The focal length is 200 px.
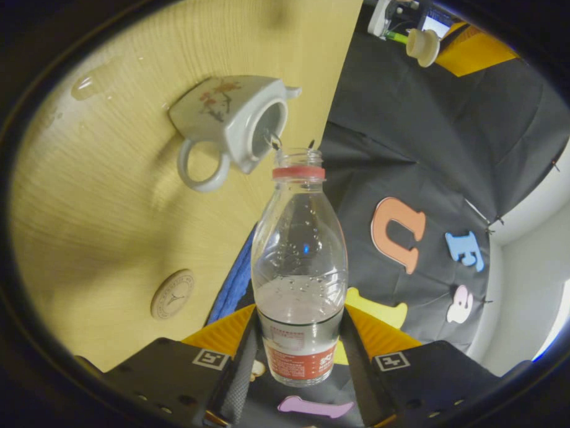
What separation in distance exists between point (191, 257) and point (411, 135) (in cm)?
98.4

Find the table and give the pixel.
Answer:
[110, 240]

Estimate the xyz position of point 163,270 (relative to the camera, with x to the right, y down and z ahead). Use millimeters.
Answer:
(-164, 79, 226)

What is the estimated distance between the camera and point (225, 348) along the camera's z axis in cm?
7.3

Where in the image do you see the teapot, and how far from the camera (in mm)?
(231, 120), 138 mm

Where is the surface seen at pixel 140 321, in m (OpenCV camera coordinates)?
(-0.202, 0.153, 0.184)

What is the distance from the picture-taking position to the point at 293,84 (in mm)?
296

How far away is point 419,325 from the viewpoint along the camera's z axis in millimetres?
529

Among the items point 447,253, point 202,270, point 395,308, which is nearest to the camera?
point 202,270

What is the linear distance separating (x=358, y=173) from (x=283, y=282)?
2.595ft

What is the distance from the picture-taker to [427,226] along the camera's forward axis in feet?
2.424

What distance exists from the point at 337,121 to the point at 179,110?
2.847 ft

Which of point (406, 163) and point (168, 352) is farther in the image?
point (406, 163)

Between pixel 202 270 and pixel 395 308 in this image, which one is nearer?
pixel 202 270

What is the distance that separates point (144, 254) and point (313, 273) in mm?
194

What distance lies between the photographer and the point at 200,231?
280mm

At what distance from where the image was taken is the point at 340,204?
77.4 centimetres

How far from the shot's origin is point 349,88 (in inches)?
30.31

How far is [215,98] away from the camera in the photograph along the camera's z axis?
137 millimetres
